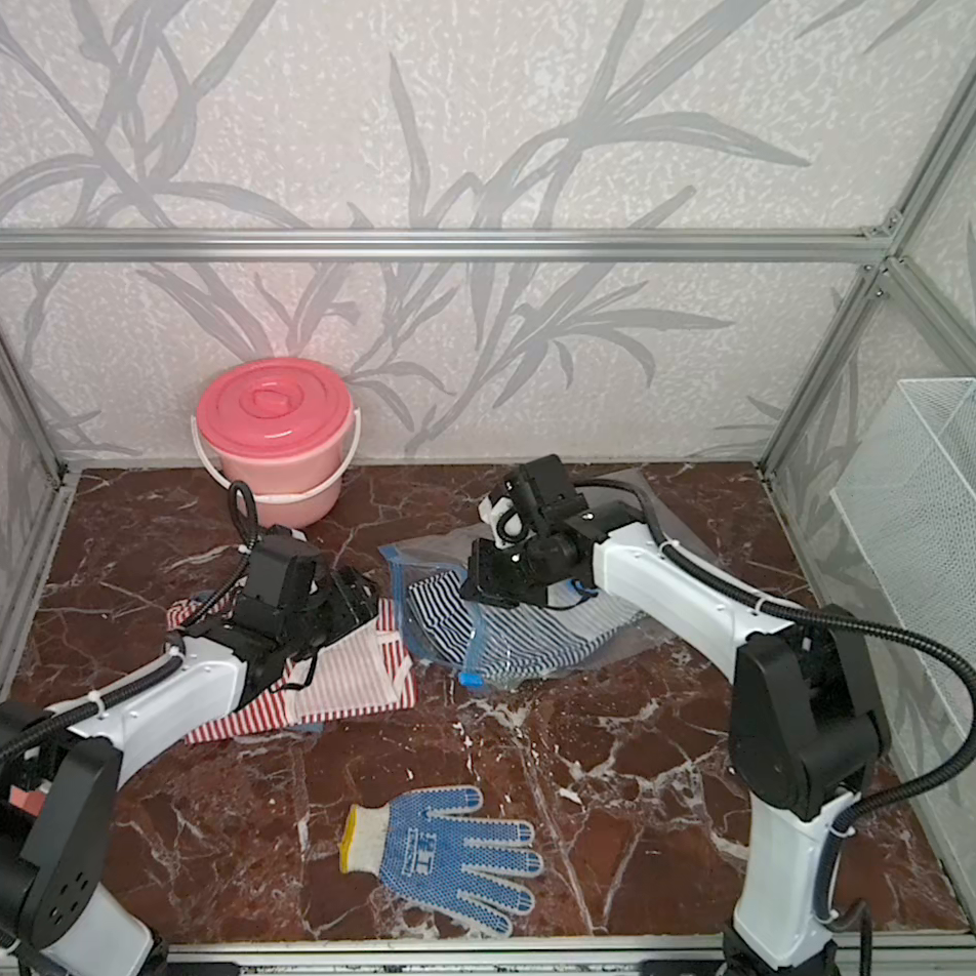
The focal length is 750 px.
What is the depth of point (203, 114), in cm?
86.0
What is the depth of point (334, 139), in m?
0.883
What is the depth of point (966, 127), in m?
0.839
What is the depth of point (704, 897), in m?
0.819
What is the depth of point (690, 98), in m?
0.852
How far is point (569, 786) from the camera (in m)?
0.896
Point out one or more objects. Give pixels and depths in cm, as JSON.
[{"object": "blue dotted work glove", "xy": [425, 847], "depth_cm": 84.6}]
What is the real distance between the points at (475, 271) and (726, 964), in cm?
83.4
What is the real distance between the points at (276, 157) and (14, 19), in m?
0.293
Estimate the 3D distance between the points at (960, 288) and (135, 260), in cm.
101.2
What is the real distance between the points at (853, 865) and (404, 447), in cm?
81.5
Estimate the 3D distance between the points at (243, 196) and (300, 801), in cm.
73.5
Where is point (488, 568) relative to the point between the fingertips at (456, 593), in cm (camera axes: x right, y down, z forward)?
2.6, -3.5, -9.6
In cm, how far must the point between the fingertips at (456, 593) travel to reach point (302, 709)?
23.7
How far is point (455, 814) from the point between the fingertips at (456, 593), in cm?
26.0
